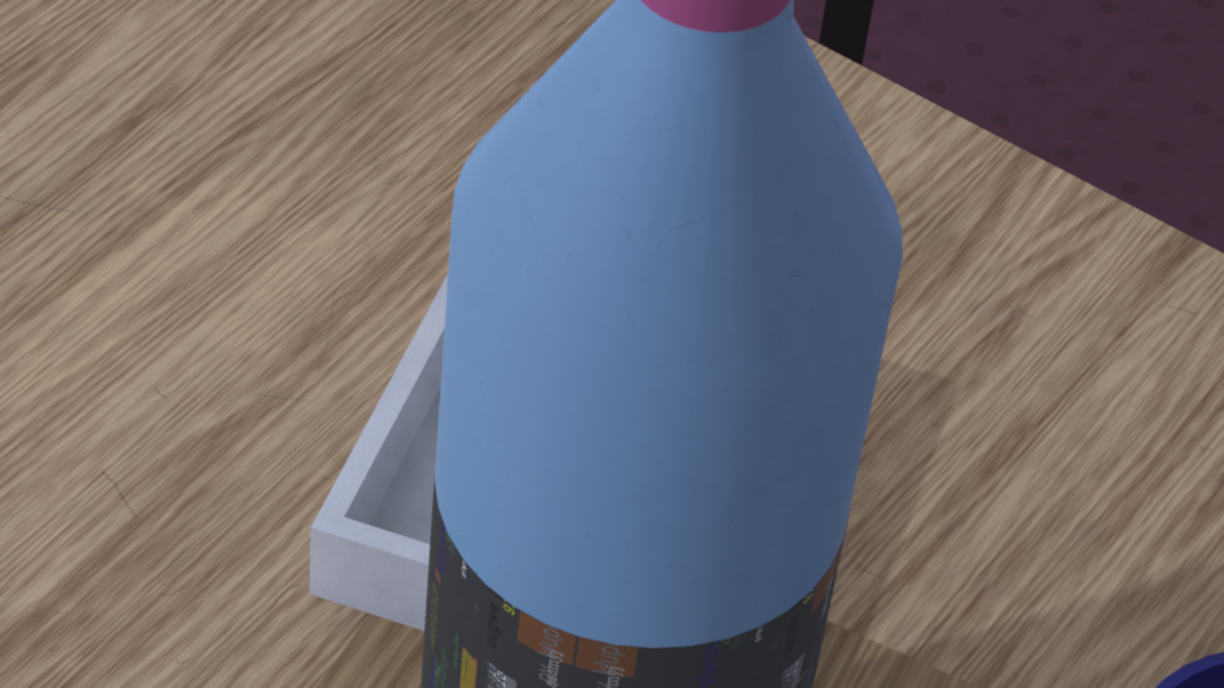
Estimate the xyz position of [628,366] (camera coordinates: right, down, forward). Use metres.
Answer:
(0.003, 0.004, 0.601)

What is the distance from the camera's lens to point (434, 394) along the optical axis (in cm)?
90.2

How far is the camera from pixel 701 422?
609 millimetres

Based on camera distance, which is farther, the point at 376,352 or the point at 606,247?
the point at 376,352

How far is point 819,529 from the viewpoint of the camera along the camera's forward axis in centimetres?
65.6

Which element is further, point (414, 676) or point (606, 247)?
point (414, 676)

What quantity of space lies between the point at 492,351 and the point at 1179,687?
19.6cm

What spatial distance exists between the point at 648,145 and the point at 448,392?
0.09 meters

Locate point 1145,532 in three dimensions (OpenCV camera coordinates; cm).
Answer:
(14.7, 5.2, 89.6)

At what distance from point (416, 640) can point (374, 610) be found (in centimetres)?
1.4

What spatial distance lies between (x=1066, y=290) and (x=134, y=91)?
0.939ft

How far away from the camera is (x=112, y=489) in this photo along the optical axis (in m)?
0.88

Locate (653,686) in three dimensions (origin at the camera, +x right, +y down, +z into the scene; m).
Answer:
(0.009, 0.070, 0.668)

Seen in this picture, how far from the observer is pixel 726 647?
663mm

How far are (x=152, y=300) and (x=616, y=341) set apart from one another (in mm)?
351

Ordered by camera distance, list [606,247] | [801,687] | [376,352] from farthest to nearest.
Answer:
[376,352] → [801,687] → [606,247]

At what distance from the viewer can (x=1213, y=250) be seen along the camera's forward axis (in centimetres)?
97.5

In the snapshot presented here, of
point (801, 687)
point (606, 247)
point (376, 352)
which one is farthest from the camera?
point (376, 352)

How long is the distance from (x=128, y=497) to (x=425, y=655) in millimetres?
179

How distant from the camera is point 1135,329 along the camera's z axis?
3.117 ft

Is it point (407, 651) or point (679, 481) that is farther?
point (407, 651)

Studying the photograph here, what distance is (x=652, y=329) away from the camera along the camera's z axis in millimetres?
598

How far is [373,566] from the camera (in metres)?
0.84
